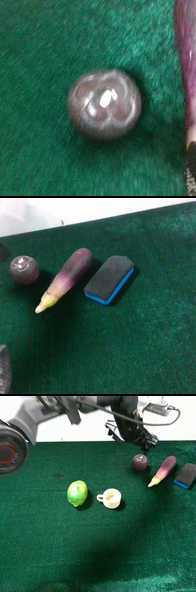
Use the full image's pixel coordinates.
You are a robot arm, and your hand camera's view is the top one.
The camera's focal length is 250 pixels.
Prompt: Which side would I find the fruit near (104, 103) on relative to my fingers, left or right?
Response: right

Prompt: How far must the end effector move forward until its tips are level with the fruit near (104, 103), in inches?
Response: 2.5

